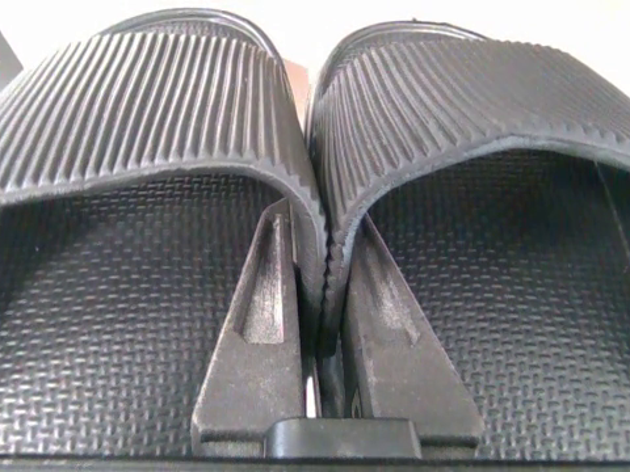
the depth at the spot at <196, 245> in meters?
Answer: Approximately 0.129 meters.
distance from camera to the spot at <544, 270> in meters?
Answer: Approximately 0.137 meters.
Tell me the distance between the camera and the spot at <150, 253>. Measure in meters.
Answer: Approximately 0.128 meters.
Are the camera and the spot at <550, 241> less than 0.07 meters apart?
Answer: No.
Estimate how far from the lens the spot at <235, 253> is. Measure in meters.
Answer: Approximately 0.128 meters.
